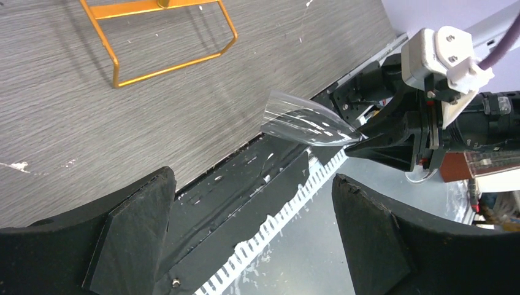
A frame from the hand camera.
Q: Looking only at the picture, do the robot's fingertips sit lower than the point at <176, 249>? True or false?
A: False.
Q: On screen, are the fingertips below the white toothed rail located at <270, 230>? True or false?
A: False.
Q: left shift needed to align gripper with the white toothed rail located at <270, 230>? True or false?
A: False.
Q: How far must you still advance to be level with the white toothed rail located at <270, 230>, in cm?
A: 6.9 cm.
